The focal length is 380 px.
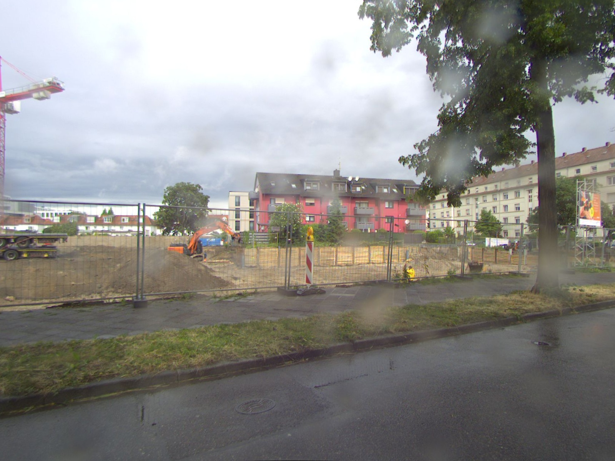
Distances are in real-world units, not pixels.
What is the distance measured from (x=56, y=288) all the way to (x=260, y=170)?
167 feet

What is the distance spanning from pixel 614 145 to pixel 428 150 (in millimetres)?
10786

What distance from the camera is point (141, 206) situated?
7565 mm

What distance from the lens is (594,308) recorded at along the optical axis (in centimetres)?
887

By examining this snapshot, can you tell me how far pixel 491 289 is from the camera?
10.2 metres

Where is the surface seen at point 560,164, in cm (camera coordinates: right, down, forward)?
(5291, -1327, 8118)

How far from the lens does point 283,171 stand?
7415cm

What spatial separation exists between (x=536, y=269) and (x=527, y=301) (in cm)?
162

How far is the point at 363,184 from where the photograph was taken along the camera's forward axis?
7640 centimetres

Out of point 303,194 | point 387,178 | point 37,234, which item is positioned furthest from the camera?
point 387,178

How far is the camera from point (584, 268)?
17671 millimetres

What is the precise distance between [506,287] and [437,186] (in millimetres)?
3107

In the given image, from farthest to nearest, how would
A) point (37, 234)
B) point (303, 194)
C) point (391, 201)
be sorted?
point (391, 201), point (303, 194), point (37, 234)

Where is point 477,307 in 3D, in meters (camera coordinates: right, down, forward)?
(3.41, 1.49, 7.71)

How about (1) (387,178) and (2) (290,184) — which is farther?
(1) (387,178)

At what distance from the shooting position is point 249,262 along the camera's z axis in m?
45.7

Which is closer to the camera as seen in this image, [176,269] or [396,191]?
[176,269]

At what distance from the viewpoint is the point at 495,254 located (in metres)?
62.9

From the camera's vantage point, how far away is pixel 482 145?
934cm

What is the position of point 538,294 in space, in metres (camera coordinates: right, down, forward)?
(5.44, 1.46, 9.08)

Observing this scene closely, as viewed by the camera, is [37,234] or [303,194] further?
[303,194]

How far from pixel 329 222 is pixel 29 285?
125 ft

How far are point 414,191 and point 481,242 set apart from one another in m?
64.7
